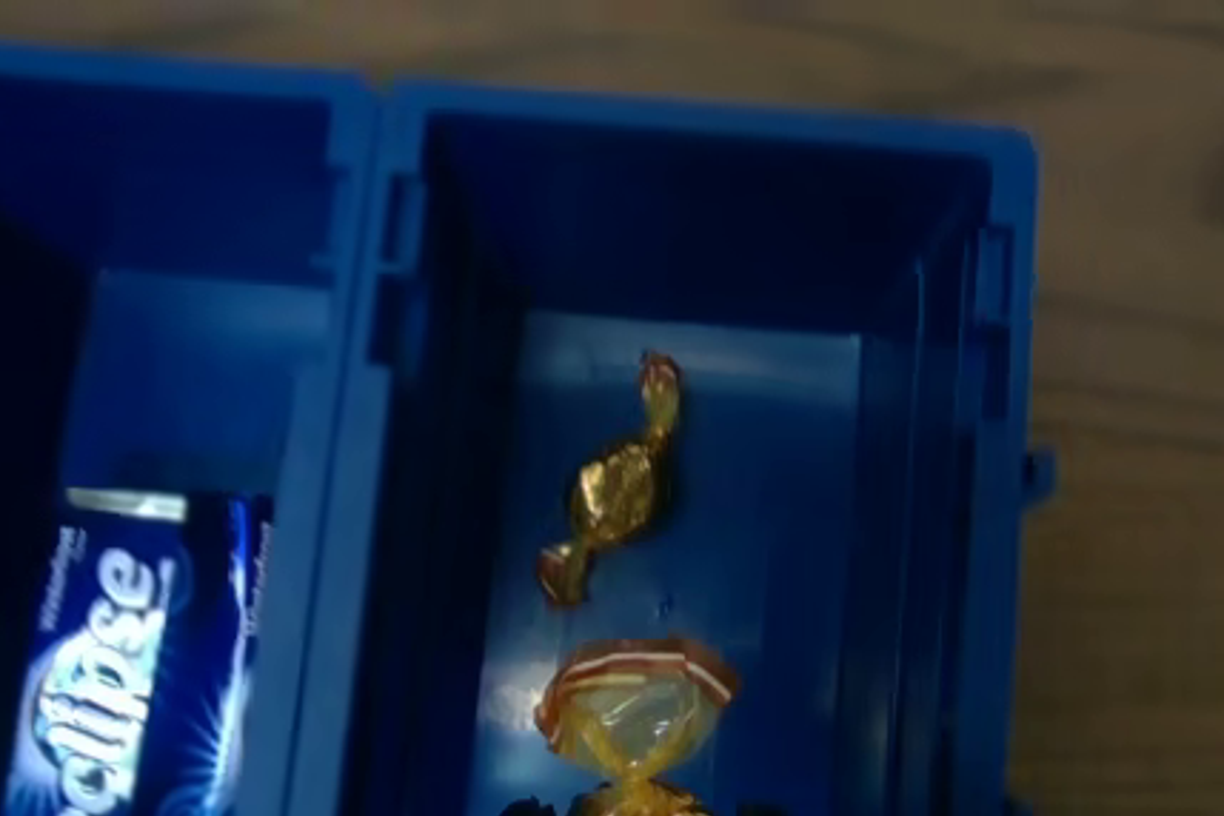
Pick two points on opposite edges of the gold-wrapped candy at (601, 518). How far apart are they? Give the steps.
Real size ≈ 5.6 cm
Edge pixels: (554, 600), (681, 383)
Size in pixels = √((681 − 554)² + (600 − 383)²) = 251 px
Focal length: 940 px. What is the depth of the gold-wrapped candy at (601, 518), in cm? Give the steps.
Depth = focal length × real size / size in pixels = 940 × 5.6 / 251 = 21.0 cm
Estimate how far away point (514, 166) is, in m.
0.153
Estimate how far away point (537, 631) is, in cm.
20.7
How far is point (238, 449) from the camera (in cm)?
20.9
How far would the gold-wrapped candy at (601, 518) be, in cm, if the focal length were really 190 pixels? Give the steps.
Depth = focal length × real size / size in pixels = 190 × 5.6 / 251 = 4.2 cm
